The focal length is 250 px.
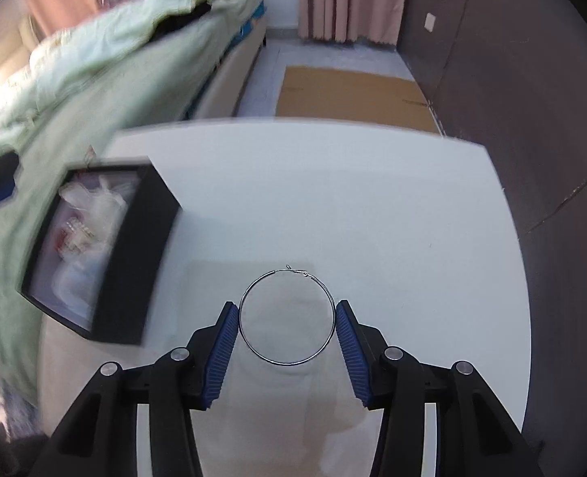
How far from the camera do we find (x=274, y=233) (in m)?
0.17

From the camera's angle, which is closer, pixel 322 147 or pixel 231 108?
pixel 322 147

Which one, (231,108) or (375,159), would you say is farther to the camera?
(231,108)

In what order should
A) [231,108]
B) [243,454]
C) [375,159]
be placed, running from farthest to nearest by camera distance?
[231,108]
[375,159]
[243,454]

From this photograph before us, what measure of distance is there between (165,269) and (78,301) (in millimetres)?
71

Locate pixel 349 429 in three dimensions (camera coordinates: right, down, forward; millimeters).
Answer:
(36, 117, 118)

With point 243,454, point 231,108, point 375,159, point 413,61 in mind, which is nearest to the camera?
point 243,454

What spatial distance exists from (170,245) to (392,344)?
0.17m

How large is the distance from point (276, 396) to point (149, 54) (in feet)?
2.13

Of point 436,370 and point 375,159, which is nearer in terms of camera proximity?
point 436,370

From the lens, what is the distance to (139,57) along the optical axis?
375mm

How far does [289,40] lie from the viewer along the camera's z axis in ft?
4.11

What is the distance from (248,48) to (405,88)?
30.22 inches

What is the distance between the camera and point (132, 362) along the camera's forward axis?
13.5 cm

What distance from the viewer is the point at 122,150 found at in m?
0.22

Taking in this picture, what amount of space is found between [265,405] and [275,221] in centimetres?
12.5

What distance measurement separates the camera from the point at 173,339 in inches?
5.65

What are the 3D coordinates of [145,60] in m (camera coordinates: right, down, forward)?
(-0.312, -0.385, 0.360)

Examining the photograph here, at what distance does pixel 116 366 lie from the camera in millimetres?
60

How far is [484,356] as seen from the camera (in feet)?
0.42

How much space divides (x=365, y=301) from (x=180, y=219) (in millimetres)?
149

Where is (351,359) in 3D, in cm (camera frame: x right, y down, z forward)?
(2.3, 4.7, 8.7)

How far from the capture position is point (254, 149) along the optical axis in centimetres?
20.9
